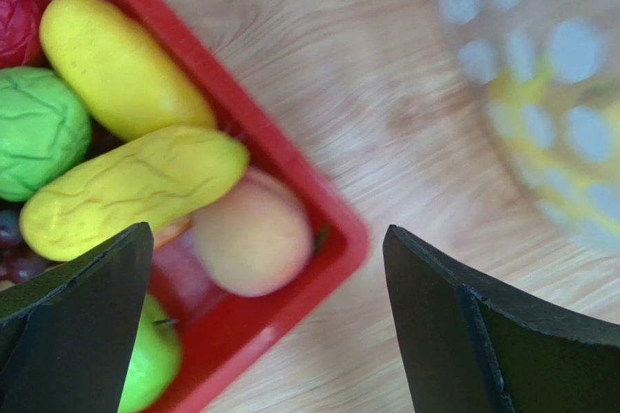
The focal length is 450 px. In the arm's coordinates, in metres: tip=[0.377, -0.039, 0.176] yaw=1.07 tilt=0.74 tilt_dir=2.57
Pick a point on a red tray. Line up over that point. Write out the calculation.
Red tray: pixel (259, 133)
Spot straight below the gripper: (258, 188)
Gap right in the picture ≈ 0.000 m
Gap up in the picture ≈ 0.033 m
Picture right, in the arm's axes = (cos(yaw), sin(yaw)) = (cos(1.07), sin(1.07)) = (0.480, 0.877)
Picture up, in the arm's axes = (-sin(yaw), cos(yaw)) = (-0.877, 0.480)
Move = gap right × picture right + gap up × picture up = 0.000 × (0.480, 0.877) + 0.033 × (-0.877, 0.480) = (-0.029, 0.016) m
Target = tip + move = (0.377, -0.039) + (-0.029, 0.016) = (0.348, -0.023) m
Length of the move = √((-0.029)² + 0.016²) = 0.033 m
Lined up to begin with (within 0.02 m)? 0.033 ≥ 0.02, so no
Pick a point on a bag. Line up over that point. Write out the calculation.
Bag: pixel (587, 85)
Spot straight below the gripper: (258, 188)
Gap right in the picture ≈ 0.153 m
Gap up in the picture ≈ 0.058 m
Picture right, in the arm's axes = (cos(yaw), sin(yaw)) = (cos(1.07), sin(1.07)) = (0.480, 0.877)
Picture up, in the arm's axes = (-sin(yaw), cos(yaw)) = (-0.877, 0.480)
Move = gap right × picture right + gap up × picture up = 0.153 × (0.480, 0.877) + 0.058 × (-0.877, 0.480) = (0.023, 0.162) m
Target = tip + move = (0.377, -0.039) + (0.023, 0.162) = (0.400, 0.123) m
Length of the move = √(0.023² + 0.162²) = 0.164 m
Lined up to begin with (within 0.02 m)? 0.164 ≥ 0.02, so no
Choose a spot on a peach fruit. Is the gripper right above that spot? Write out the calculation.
Peach fruit: pixel (254, 235)
Spot straight below the gripper: (258, 188)
Gap right in the picture ≈ -0.002 m
Gap up in the picture ≈ -0.024 m
Picture right, in the arm's axes = (cos(yaw), sin(yaw)) = (cos(1.07), sin(1.07)) = (0.480, 0.877)
Picture up, in the arm's axes = (-sin(yaw), cos(yaw)) = (-0.877, 0.480)
Move = gap right × picture right + gap up × picture up = -0.002 × (0.480, 0.877) + (-0.024) × (-0.877, 0.480) = (0.020, -0.013) m
Target = tip + move = (0.377, -0.039) + (0.020, -0.013) = (0.397, -0.052) m
Length of the move = √(0.020² + (-0.013)²) = 0.024 m
Lined up (within 0.02 m)? 0.024 ≥ 0.02, so no
